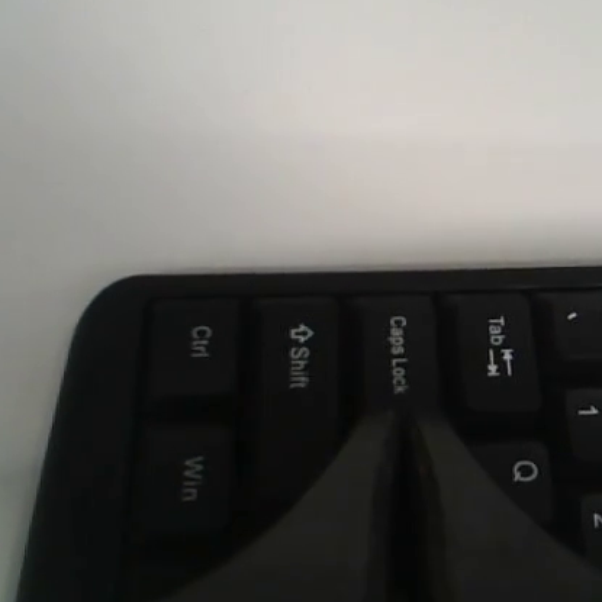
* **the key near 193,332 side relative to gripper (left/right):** left
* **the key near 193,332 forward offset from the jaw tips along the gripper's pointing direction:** 0.023 m
